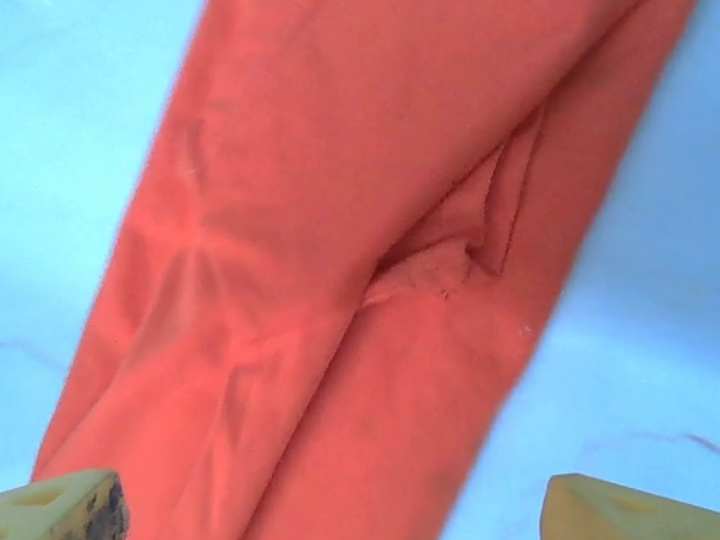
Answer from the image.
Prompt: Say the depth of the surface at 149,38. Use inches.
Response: 9.4

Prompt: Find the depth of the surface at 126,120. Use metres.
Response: 0.235

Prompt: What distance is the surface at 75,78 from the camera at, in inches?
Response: 9.8

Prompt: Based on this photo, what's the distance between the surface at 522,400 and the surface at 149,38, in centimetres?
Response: 20.6

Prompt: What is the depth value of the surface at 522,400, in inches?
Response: 6.5

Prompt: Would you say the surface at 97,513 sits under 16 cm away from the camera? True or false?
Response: True.

